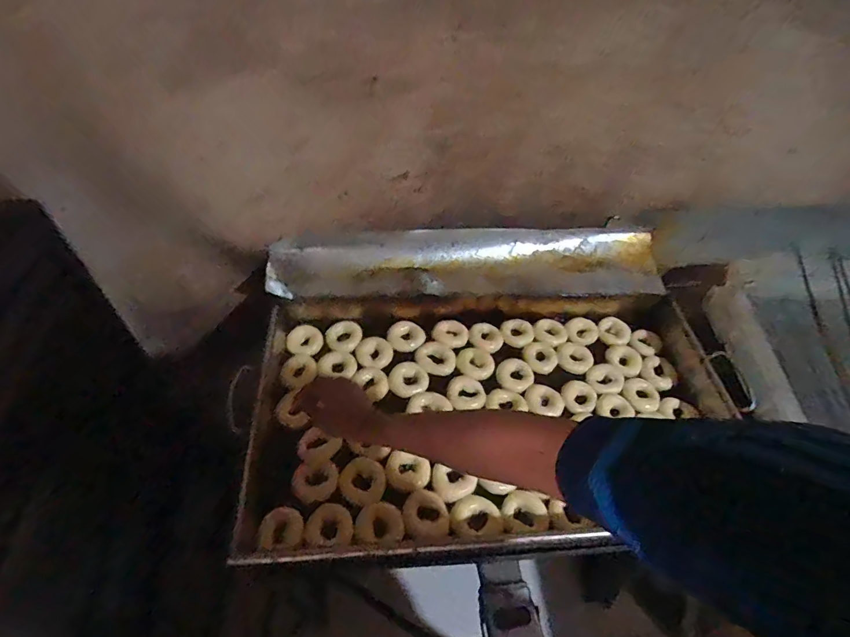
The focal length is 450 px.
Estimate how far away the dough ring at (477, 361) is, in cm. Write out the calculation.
Edges: (456, 364), (495, 364)
Real size ≈ 8.1 cm
Size in pixels = 495 - 456 = 39 px
Distance = focal length · real size / size in pixels = 450 · 8.1 / 39 = 93.5 cm
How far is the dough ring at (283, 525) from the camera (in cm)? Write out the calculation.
Edges: (258, 528), (303, 528)
Real size ≈ 7.2 cm
Size in pixels = 303 - 258 = 45 px
Distance = focal length · real size / size in pixels = 450 · 7.2 / 45 = 72.0 cm
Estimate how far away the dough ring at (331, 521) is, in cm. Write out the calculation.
Edges: (304, 529), (353, 529)
Real size ≈ 8.0 cm
Size in pixels = 353 - 304 = 49 px
Distance = focal length · real size / size in pixels = 450 · 8.0 / 49 = 73.5 cm
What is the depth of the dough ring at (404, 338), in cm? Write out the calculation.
Edges: (386, 336), (426, 336)
Real size ≈ 8.6 cm
Size in pixels = 426 - 386 = 40 px
Distance = focal length · real size / size in pixels = 450 · 8.6 / 40 = 96.8 cm
